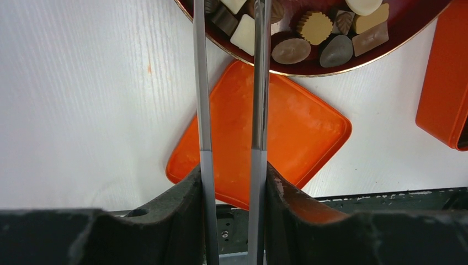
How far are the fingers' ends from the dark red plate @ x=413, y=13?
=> Around 24.0 centimetres, I'd say.
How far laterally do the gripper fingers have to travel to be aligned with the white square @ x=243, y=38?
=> Close to 0.8 centimetres right.
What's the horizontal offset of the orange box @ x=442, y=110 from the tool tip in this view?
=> My estimate is 24.7 centimetres right.
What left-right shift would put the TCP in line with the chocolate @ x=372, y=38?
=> Maybe 13.6 centimetres right.
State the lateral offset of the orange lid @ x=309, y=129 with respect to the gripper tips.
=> Close to 9.3 centimetres right.
